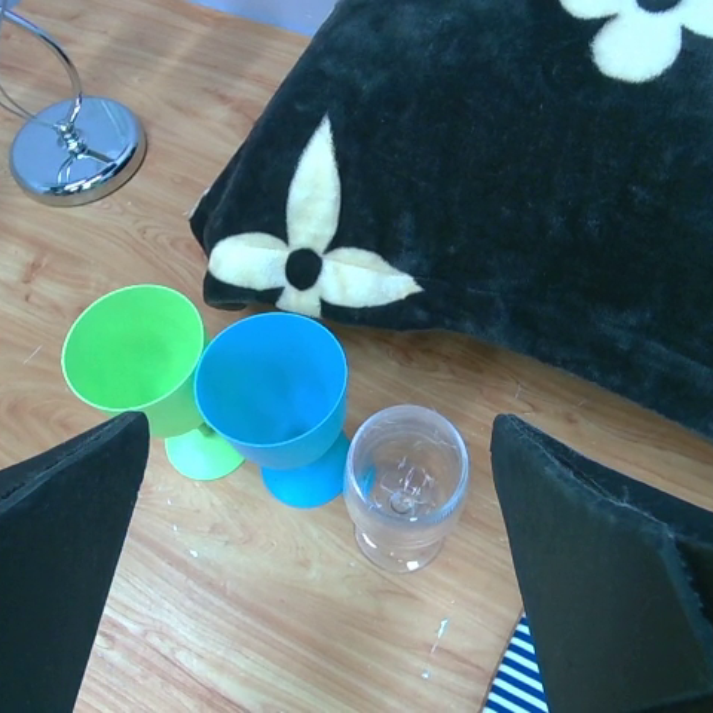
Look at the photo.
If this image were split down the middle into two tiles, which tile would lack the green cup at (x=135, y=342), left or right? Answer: right
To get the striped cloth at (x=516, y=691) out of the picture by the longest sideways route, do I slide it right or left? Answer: left
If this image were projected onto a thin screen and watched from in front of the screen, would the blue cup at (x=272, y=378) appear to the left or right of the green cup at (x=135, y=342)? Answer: right
